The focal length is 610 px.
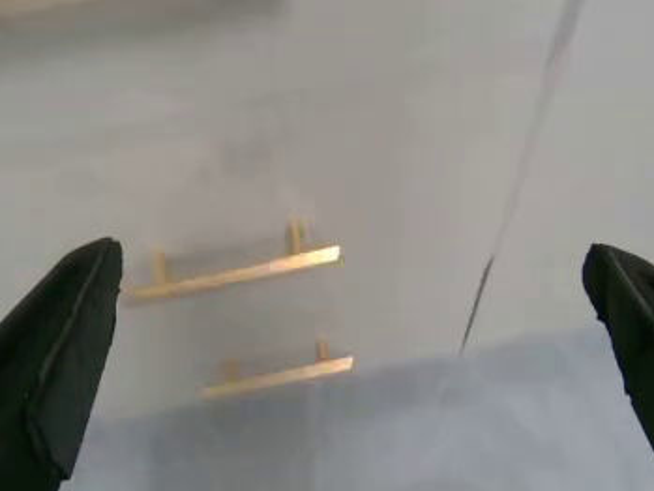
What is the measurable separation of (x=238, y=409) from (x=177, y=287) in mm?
377

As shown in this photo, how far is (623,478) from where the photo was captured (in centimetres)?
76.4

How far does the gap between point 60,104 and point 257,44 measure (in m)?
0.116

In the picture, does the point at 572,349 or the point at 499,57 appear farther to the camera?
the point at 572,349

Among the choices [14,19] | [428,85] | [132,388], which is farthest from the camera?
[132,388]

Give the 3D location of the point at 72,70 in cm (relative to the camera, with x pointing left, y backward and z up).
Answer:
(13.8, -33.0, 9.5)

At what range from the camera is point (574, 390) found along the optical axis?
2.673 ft

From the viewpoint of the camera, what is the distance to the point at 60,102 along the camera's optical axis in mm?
344

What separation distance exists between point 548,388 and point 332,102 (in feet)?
1.924

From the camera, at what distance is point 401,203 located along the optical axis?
0.503 metres

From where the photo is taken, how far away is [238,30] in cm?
33.7

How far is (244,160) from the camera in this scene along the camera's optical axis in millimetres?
423

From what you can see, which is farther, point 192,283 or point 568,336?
point 568,336

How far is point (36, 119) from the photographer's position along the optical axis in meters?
0.347

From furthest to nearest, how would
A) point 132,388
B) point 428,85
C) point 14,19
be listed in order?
point 132,388
point 428,85
point 14,19

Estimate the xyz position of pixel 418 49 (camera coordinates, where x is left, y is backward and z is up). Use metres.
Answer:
(-0.054, -0.372, 0.117)

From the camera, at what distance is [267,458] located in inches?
31.56

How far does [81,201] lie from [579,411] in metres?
0.681

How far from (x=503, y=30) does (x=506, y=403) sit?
0.574 metres

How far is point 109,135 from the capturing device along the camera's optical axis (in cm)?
37.2

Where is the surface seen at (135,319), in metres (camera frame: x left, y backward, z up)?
(0.177, -0.556, -0.069)

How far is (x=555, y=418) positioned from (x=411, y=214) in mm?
443
